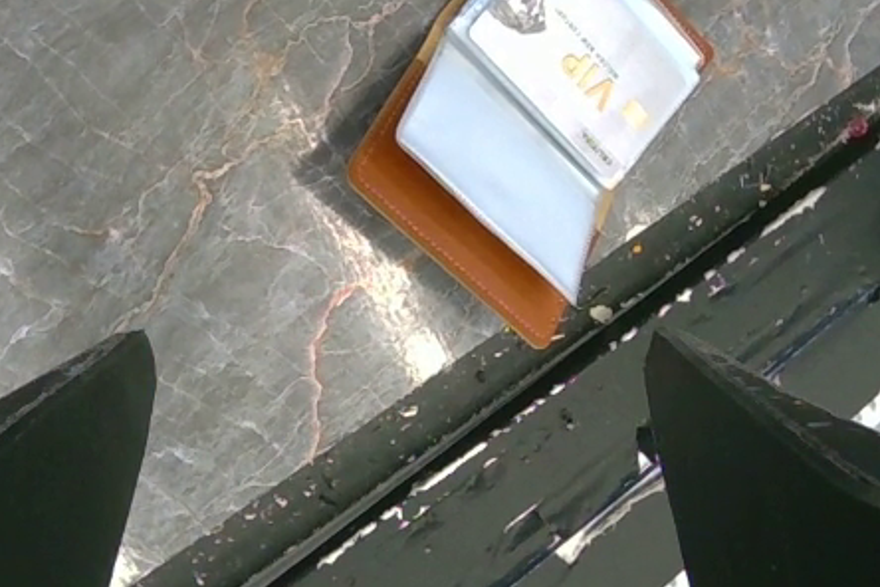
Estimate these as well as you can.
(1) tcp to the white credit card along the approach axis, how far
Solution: 19.2 centimetres
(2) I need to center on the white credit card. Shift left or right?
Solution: right
